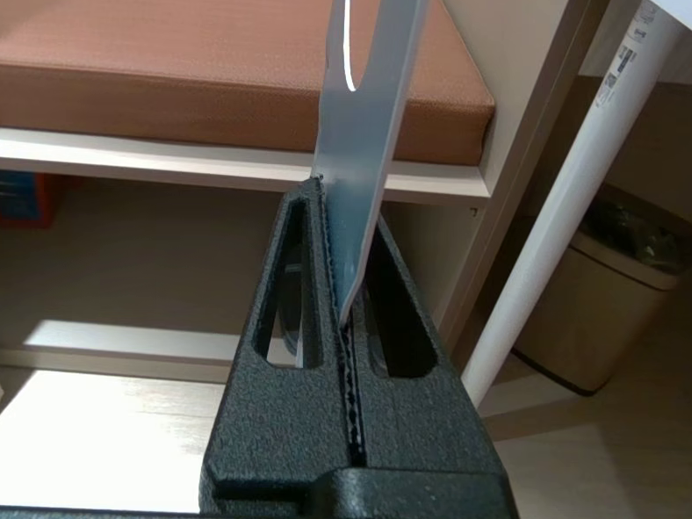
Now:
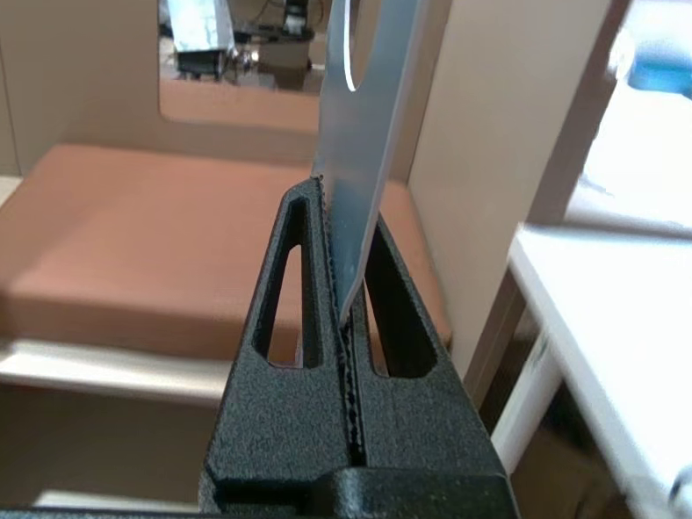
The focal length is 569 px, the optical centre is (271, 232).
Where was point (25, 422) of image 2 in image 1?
[19, 259]
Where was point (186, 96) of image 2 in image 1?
out of view
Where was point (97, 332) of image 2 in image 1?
[86, 111]
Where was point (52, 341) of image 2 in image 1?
[34, 125]
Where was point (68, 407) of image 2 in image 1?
[64, 245]
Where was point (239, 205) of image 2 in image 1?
out of view
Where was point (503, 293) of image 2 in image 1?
[571, 12]
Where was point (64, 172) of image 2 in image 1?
out of view
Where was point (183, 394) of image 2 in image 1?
[188, 177]
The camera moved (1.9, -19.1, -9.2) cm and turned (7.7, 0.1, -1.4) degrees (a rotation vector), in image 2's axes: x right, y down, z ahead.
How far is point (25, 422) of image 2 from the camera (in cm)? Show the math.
Match in image 1: (19, 259)
Lens distortion: small
With the camera's turn undone = (19, 259) rotated by (-7.7, -0.1, 1.4) degrees = (13, 330)
Shift in y = 330 - 422 = -92 px
Pixels from centre = 330 - 232 = 98 px
Depth = (focal length * move down - pixels from centre * move ahead) / shift = (569 * (-19.1) - 98 * (-9.2)) / (-92) = (-10867.9 - (-901.6)) / (-92) = -9966.3 / (-92) = 108.3 cm
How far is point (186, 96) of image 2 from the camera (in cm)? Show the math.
Match in image 1: out of view, so can't triangulate
Estimated depth ~ 113.0 cm
